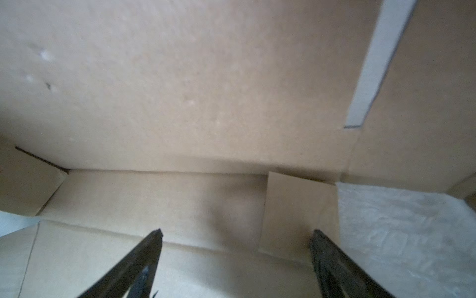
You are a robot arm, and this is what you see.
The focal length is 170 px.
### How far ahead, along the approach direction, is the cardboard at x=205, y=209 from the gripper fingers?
Estimated 3.7 cm.

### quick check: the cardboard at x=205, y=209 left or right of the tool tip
Left for the cardboard at x=205, y=209.

